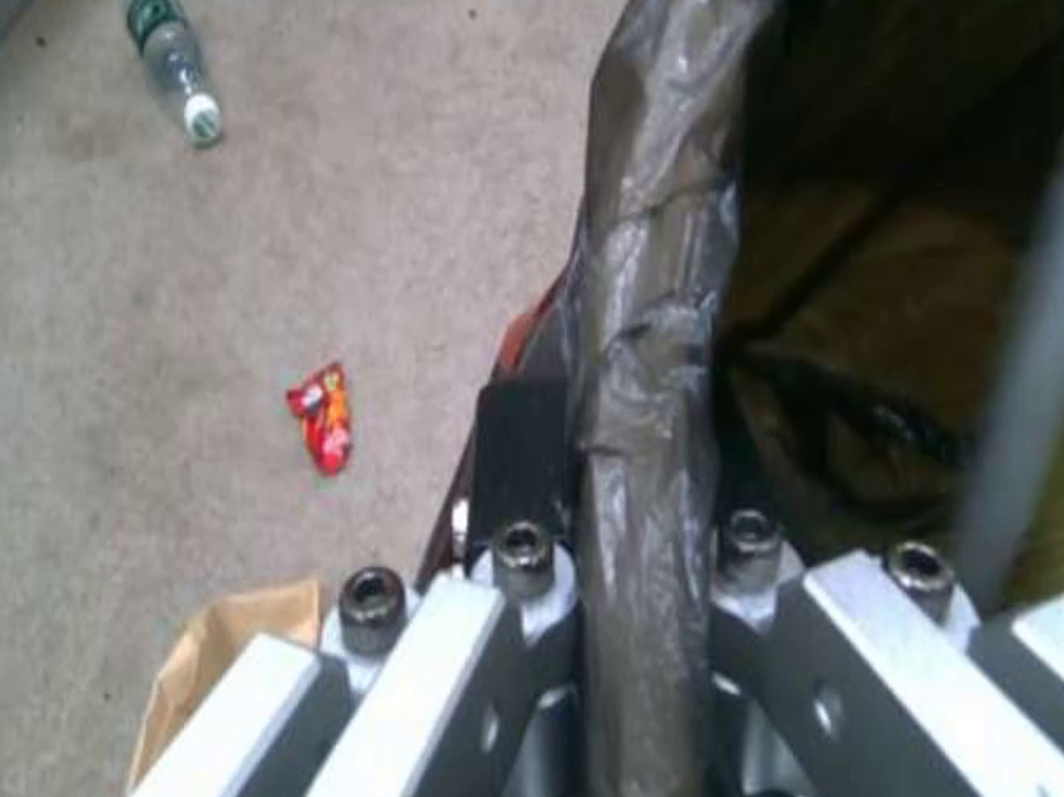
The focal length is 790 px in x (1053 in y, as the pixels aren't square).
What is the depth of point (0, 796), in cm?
44.0
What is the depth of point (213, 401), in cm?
61.5
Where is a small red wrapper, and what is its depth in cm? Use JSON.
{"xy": [322, 411], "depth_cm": 61.4}
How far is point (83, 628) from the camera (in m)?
0.501
